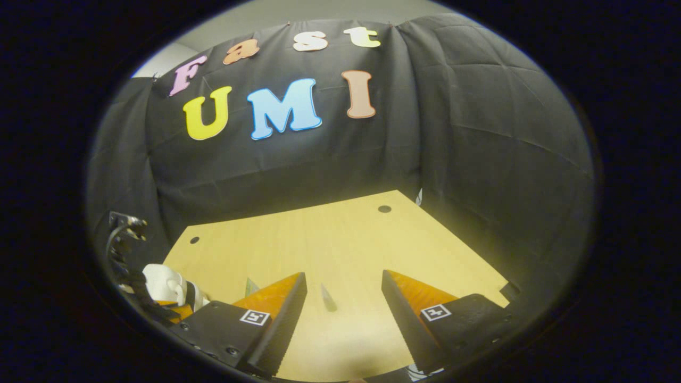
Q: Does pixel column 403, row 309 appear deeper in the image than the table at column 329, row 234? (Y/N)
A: N
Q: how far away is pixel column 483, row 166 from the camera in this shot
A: 0.505 metres
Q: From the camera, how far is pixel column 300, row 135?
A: 0.714 metres
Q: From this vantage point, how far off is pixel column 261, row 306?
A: 0.077 metres
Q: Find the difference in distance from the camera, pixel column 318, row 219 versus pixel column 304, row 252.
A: 0.149 metres
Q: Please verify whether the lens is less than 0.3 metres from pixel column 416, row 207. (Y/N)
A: N
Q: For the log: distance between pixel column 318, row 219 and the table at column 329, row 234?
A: 0.096 metres
